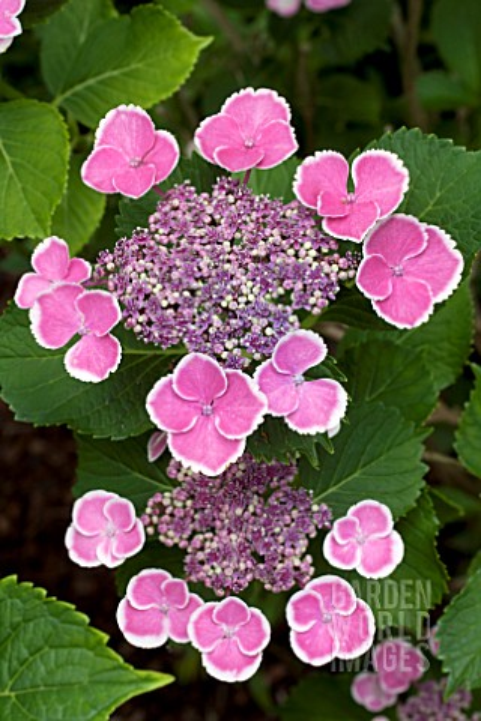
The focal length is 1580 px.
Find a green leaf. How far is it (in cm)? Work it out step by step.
Position in the image: (370, 461)
Endpoints: (314, 496), (426, 431)
Apparent size = sqrt((426 - 314)^2 + (496 - 431)^2) = 129 px
Physical size: about 5.0 cm
Distance = focal length * physical size / apparent size = 1580 * 5.0 / 129 = 61.2 cm
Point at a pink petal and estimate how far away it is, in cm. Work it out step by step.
Position in the image: (438, 265)
Endpoints: (433, 226), (439, 301)
Apparent size = sqrt((439 - 433)^2 + (301 - 226)^2) = 75 px
Physical size: about 2.6 cm
Distance = focal length * physical size / apparent size = 1580 * 2.6 / 75 = 54.8 cm
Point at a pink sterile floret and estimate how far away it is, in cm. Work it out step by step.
Position in the image: (206, 412)
Endpoints: (182, 359), (227, 464)
Apparent size = sqrt((227 - 182)^2 + (464 - 359)^2) = 114 px
Physical size: about 3.8 cm
Distance = focal length * physical size / apparent size = 1580 * 3.8 / 114 = 52.7 cm
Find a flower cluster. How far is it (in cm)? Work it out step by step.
Position in the image: (224, 271)
Endpoints: (98, 280), (353, 262)
Apparent size = sqrt((353 - 98)^2 + (280 - 262)^2) = 256 px
Physical size: about 8.7 cm
Distance = focal length * physical size / apparent size = 1580 * 8.7 / 256 = 53.7 cm
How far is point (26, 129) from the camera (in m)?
0.642
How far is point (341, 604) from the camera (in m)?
0.570
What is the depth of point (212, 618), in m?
0.570
